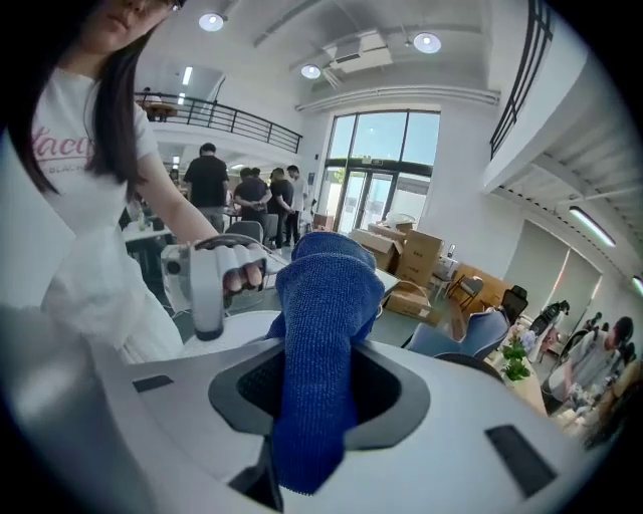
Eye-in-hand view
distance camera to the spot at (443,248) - 299.9 cm
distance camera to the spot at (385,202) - 395.3 cm
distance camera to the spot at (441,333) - 96.0 cm
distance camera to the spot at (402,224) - 295.5 cm
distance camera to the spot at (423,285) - 232.9 cm
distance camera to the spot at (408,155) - 323.0 cm
